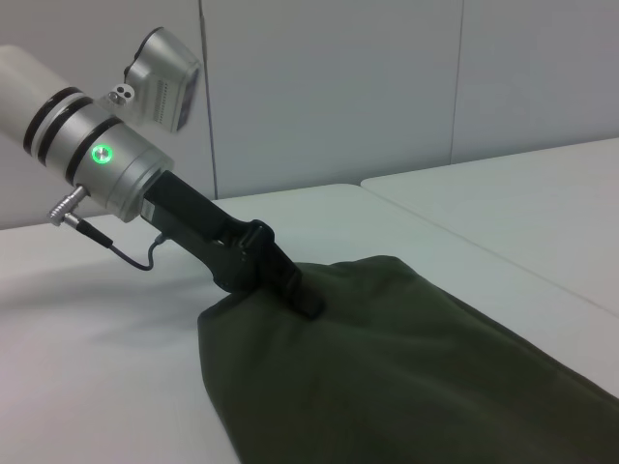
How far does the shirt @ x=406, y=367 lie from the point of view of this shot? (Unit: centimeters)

roughly 40.0 centimeters

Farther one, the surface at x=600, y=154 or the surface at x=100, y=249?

the surface at x=600, y=154

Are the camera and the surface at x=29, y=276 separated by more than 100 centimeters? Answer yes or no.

no

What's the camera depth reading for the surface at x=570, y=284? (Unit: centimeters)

roughly 53.1 centimeters

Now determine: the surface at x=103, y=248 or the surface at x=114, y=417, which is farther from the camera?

the surface at x=103, y=248

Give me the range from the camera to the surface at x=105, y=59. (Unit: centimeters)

roughly 68.3 centimeters

